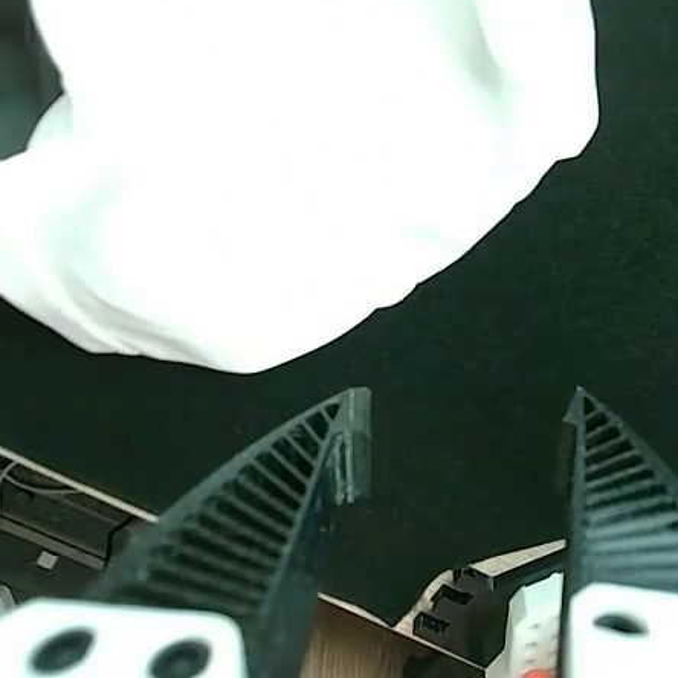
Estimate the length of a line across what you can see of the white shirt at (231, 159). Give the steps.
True size ~ 15.7 cm
Edges: (8, 159), (562, 159)
Size in the image = 562 - 8 = 554 px
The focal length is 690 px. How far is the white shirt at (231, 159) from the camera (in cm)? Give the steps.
Distance from the camera = focal length * true size / size in the image = 690 * 15.7 / 554 = 19.6 cm
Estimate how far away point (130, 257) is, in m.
0.193
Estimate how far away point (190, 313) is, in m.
0.202
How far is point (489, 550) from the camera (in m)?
0.290
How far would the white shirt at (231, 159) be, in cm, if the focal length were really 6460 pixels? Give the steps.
Distance from the camera = focal length * true size / size in the image = 6460 * 15.7 / 554 = 183.1 cm
